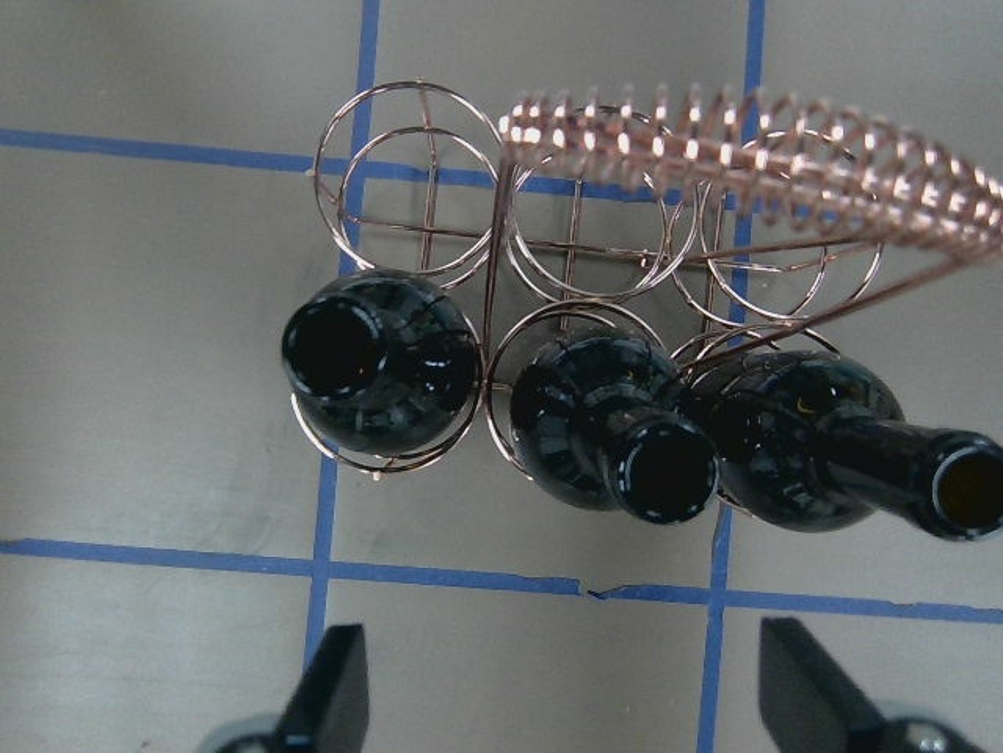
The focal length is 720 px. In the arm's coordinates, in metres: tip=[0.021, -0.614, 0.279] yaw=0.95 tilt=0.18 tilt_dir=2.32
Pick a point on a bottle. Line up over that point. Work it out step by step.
Bottle: at (381, 361)
Going straight down, the gripper lands at: (511, 510)
Offset right in the picture ≈ -0.042 m
Offset up in the picture ≈ 0.065 m
Picture right, in the arm's axes = (cos(yaw), sin(yaw)) = (cos(0.95), sin(0.95)) = (0.582, 0.813)
Picture up, in the arm's axes = (-sin(yaw), cos(yaw)) = (-0.813, 0.582)
Move = offset right * picture right + offset up * picture up = -0.042 * (0.582, 0.813) + 0.065 * (-0.813, 0.582) = (-0.077, 0.004) m
New position = tip + move = (0.021, -0.614) + (-0.077, 0.004) = (-0.056, -0.610) m
Length of the move = sqrt((-0.077)^2 + 0.004^2) = 0.077 m
Lined up before the move (within 0.02 m)? 0.077 >= 0.02, so no
